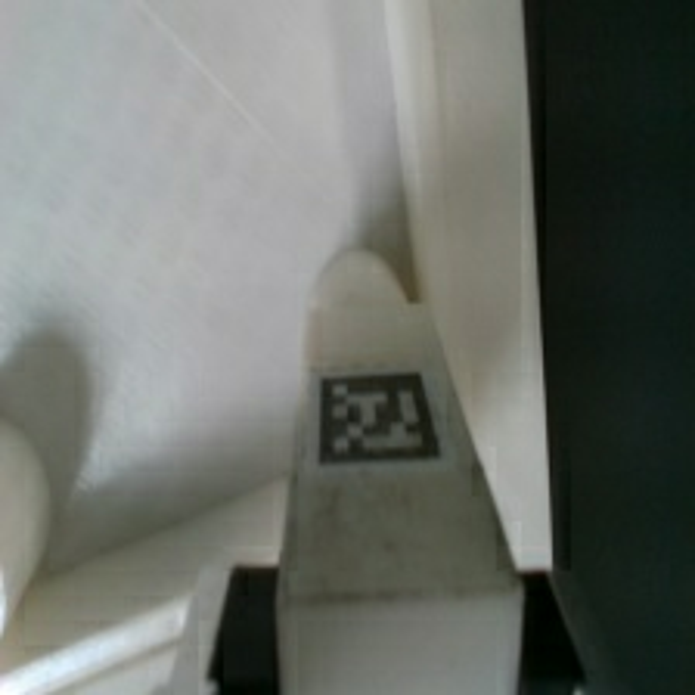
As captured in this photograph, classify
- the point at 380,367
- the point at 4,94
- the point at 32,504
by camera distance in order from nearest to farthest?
the point at 380,367, the point at 4,94, the point at 32,504

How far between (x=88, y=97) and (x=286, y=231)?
5.5 cm

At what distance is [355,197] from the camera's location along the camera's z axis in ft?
0.46

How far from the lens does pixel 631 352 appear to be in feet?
0.52

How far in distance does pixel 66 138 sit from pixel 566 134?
0.14 meters

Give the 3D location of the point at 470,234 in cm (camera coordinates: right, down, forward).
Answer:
(2.8, -1.5, 11.8)

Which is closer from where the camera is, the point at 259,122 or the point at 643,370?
the point at 259,122

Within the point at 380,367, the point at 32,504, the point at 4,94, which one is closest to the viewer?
the point at 380,367

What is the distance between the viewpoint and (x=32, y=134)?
129 millimetres

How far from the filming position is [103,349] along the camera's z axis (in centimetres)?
14.3

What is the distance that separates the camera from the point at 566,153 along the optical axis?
144 millimetres

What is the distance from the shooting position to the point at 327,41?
13.1 cm

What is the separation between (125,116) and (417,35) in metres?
0.08

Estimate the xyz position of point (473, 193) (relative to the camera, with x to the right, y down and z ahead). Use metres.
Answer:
(0.029, -0.020, 0.116)

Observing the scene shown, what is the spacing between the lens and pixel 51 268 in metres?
0.14

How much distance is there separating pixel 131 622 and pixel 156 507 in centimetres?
2.1

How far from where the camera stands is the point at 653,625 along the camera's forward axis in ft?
0.59

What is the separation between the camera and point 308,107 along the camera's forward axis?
0.13 meters

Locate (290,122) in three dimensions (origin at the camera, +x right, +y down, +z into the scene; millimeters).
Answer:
(-17, -34, 134)

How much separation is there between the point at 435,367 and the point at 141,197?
0.294 ft

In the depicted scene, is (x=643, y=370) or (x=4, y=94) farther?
(x=643, y=370)

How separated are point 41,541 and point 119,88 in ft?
0.27
